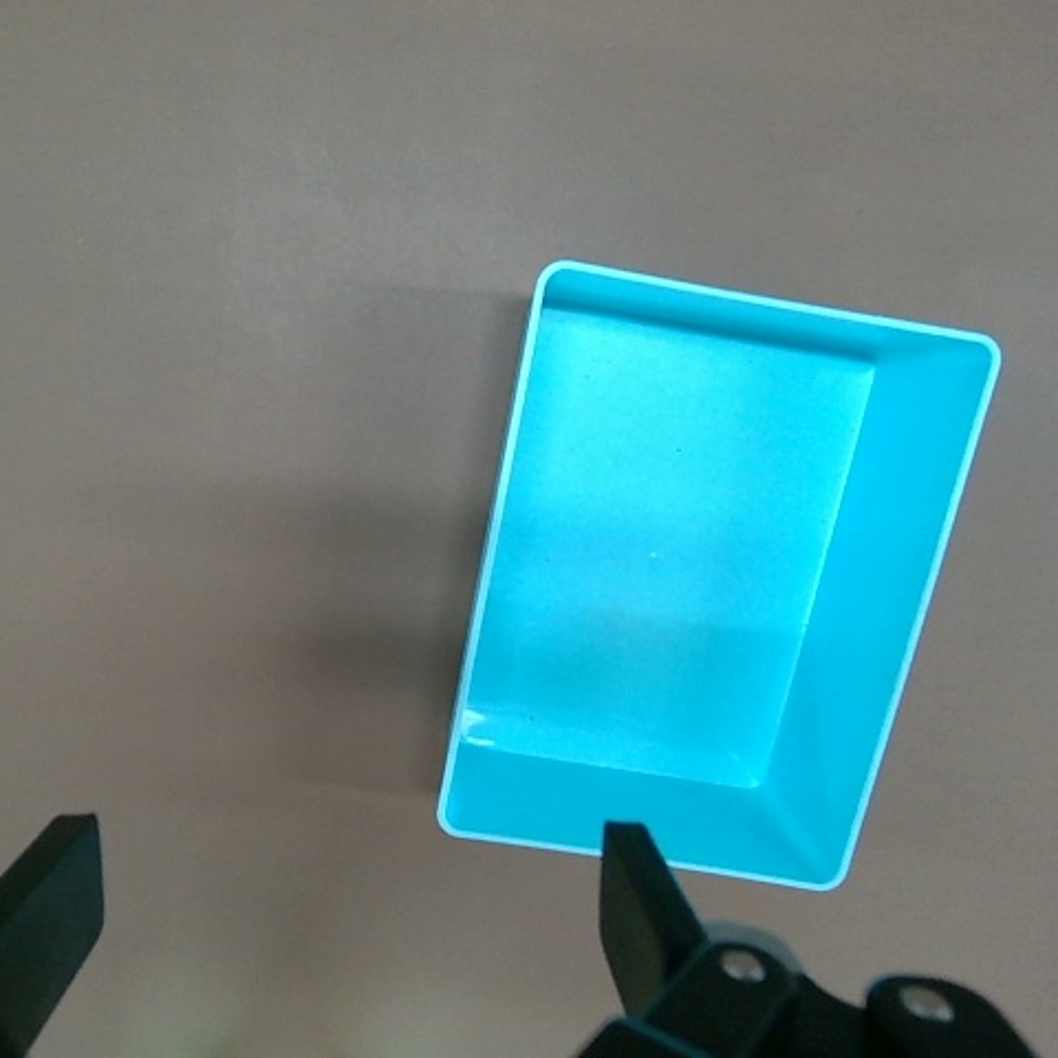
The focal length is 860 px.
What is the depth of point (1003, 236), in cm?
51.8
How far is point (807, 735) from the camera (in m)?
0.545
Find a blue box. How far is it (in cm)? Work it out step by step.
Pixel: (735, 468)
Edges: (488, 541), (919, 623)
Size in pixels = sqrt((919 - 488)**2 + (623 - 541)**2) = 439 px
Real size ~ 25.1 cm
Distance from the camera = focal length * real size / size in pixels = 860 * 25.1 / 439 = 49.2 cm
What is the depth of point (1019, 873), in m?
0.601
